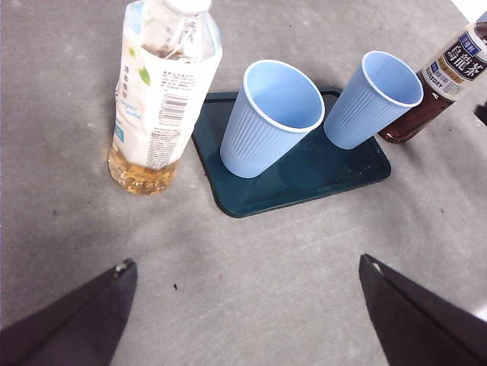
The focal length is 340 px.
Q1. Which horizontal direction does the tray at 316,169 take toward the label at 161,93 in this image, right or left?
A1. left

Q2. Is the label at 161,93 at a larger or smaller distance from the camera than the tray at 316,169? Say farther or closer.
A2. closer

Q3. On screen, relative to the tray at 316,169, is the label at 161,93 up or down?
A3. up

